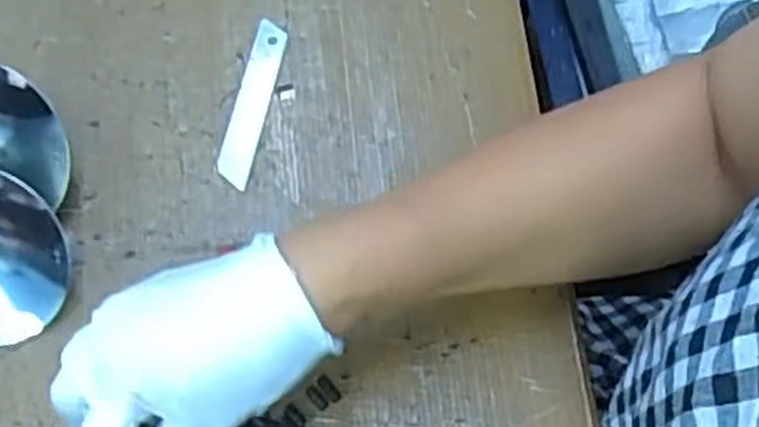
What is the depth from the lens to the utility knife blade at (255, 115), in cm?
48.1
